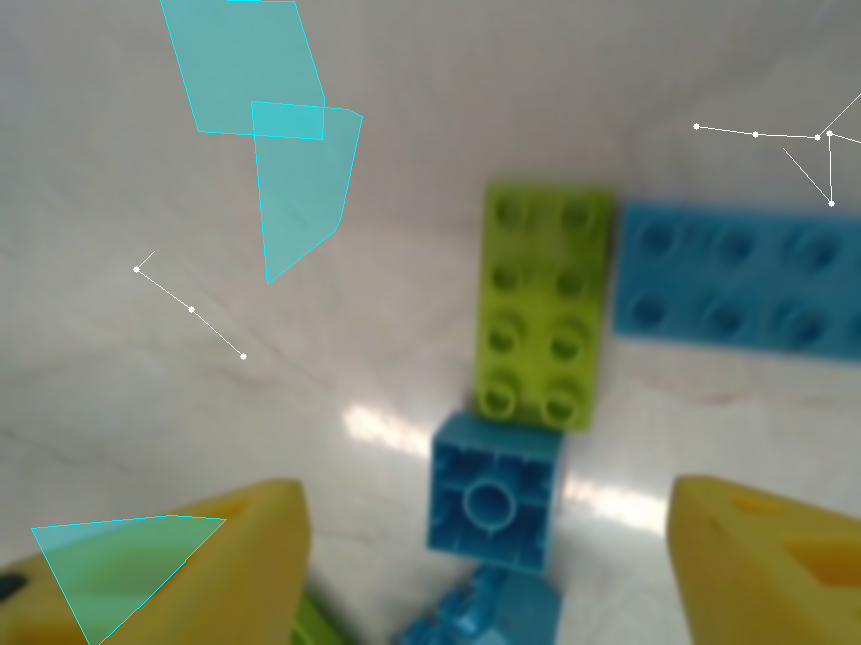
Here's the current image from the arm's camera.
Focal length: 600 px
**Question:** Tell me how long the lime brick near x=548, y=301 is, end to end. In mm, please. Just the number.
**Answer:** 62

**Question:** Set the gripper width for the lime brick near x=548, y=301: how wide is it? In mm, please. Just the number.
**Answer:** 31

